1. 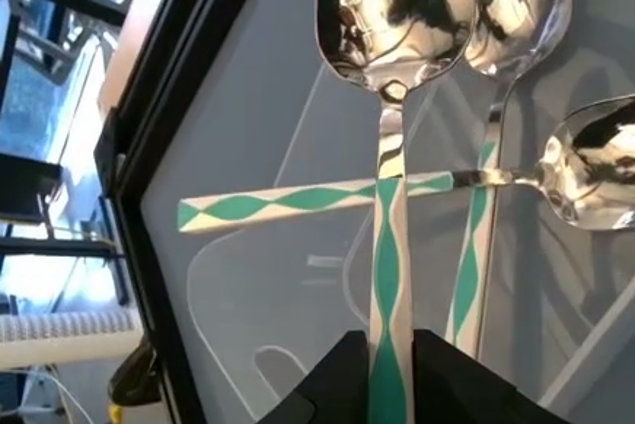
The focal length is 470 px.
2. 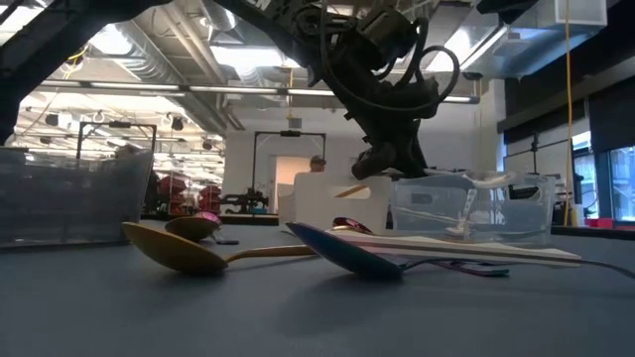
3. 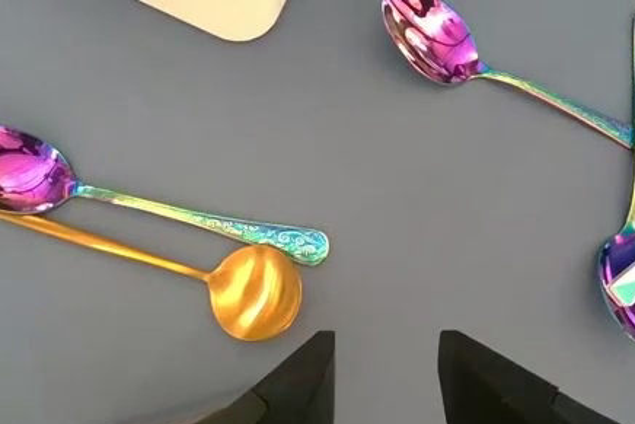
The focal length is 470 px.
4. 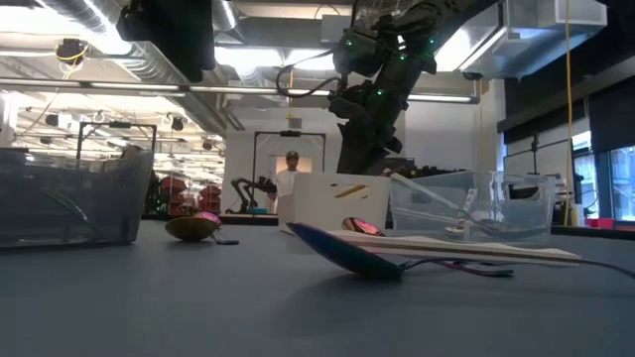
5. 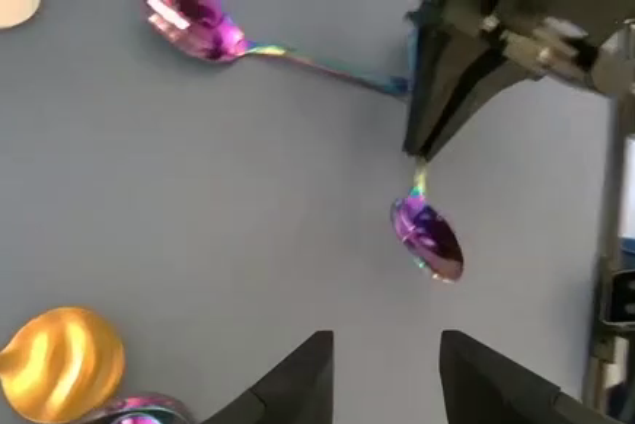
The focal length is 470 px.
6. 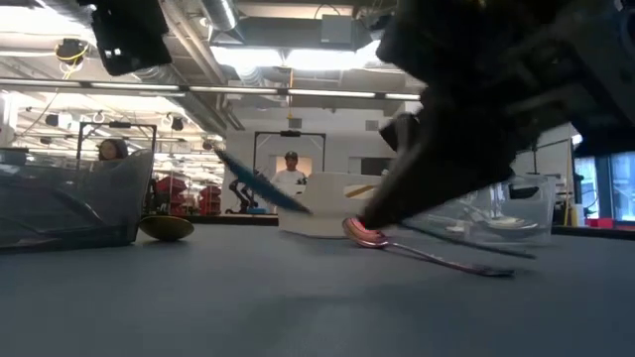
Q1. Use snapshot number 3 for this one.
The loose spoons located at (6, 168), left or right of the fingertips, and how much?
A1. 16.9 centimeters left

